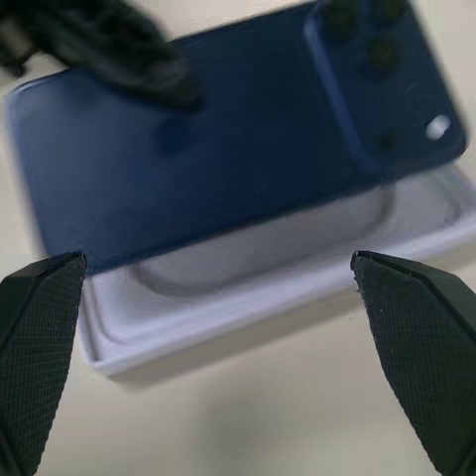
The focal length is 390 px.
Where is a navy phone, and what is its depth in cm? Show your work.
Position in the image: (134, 178)
Edges: (207, 32), (263, 220)
Apparent span = √((263 − 207)² + (220 − 32)²) = 196 px
Real span ≈ 7.7 cm
Depth = focal length × real span / apparent span = 390 × 7.7 / 196 = 15.3 cm
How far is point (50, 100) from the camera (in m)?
0.150
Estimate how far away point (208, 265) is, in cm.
18.0
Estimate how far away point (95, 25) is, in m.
0.136
